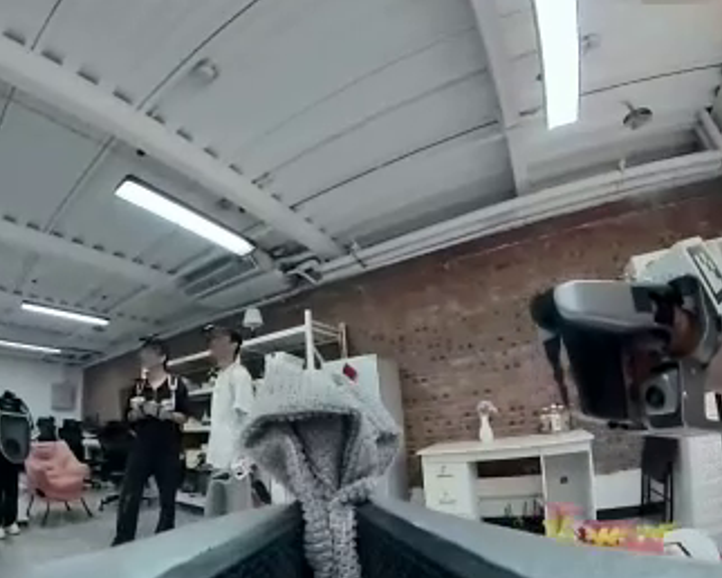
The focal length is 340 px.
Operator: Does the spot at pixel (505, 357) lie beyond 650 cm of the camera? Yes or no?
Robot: no
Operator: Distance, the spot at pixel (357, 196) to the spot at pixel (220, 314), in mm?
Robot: 2706 mm
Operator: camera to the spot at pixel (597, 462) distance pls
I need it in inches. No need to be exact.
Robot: 87 in
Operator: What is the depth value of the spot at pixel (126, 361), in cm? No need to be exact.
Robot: 440 cm
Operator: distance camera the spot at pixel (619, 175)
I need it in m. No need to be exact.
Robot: 2.41 m
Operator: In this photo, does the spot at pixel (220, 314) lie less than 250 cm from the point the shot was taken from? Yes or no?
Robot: no
